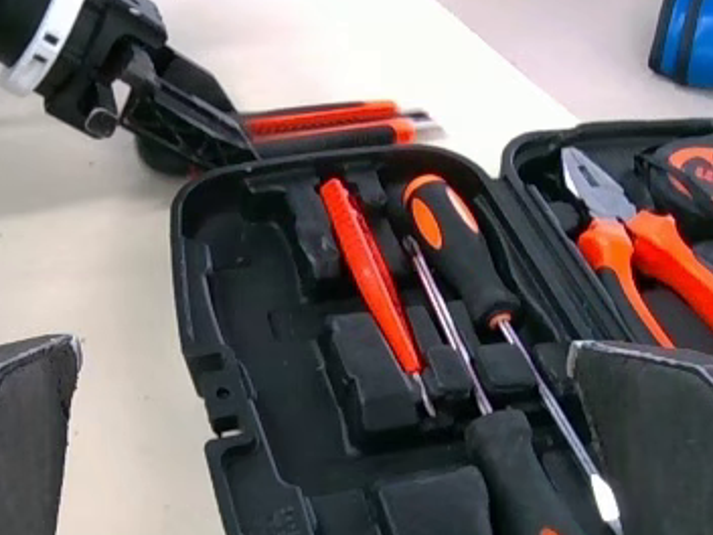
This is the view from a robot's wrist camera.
> Which is further off, the spot at (x=90, y=252) or the spot at (x=592, y=519)?
the spot at (x=90, y=252)
> For my depth test, please say which of the spot at (x=515, y=454) and the spot at (x=367, y=197) is the farther object.
the spot at (x=367, y=197)
> distance from camera to the spot at (x=156, y=465) in cm?
approx. 25.3 centimetres
> Which lies at the greater depth: the spot at (x=47, y=475) or the spot at (x=701, y=262)?
the spot at (x=701, y=262)
